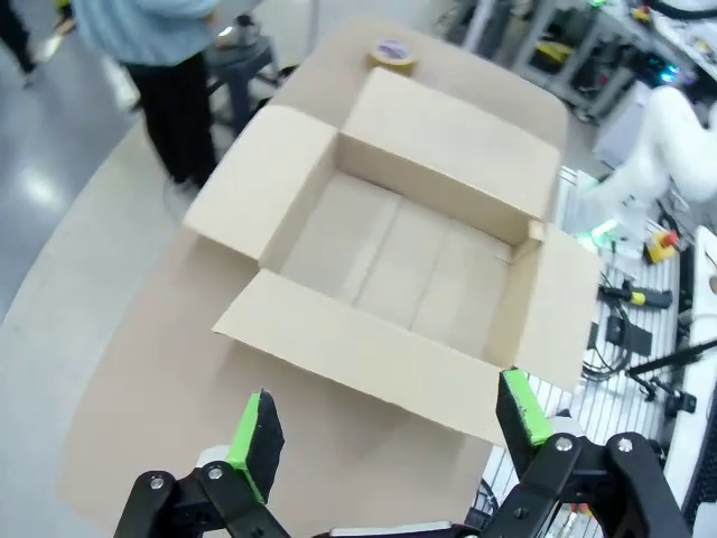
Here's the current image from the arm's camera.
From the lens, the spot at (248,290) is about 46 centimetres away.
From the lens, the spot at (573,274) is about 56 centimetres away.
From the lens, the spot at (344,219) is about 66 centimetres away.
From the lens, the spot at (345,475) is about 52 centimetres away.
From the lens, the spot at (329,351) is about 44 centimetres away.
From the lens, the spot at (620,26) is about 148 centimetres away.
